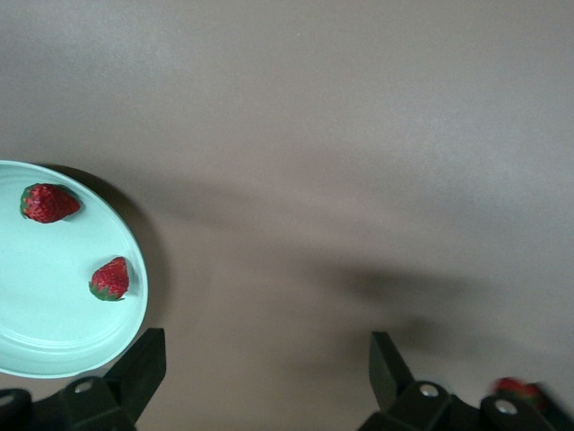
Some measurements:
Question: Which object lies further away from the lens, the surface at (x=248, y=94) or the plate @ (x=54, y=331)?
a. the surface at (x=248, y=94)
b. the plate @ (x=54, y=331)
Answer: b. the plate @ (x=54, y=331)

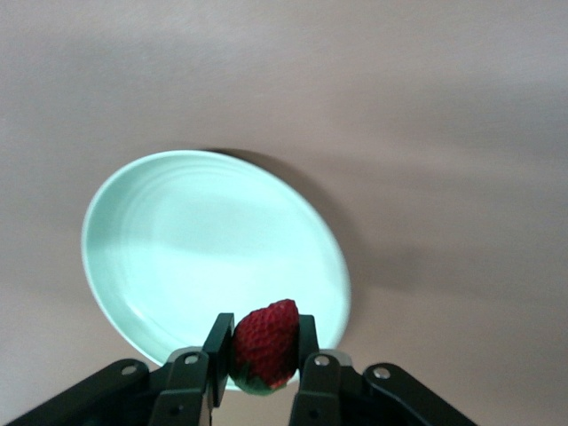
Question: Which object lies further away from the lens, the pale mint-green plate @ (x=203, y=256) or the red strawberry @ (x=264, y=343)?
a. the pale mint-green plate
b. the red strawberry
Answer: a. the pale mint-green plate

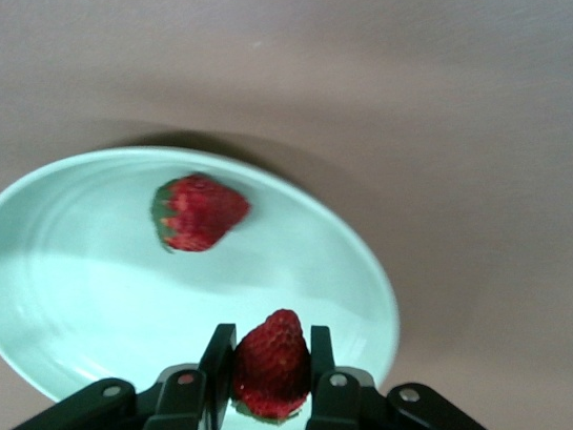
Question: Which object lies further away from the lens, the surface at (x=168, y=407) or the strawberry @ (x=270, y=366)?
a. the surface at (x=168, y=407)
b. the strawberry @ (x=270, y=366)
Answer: b. the strawberry @ (x=270, y=366)

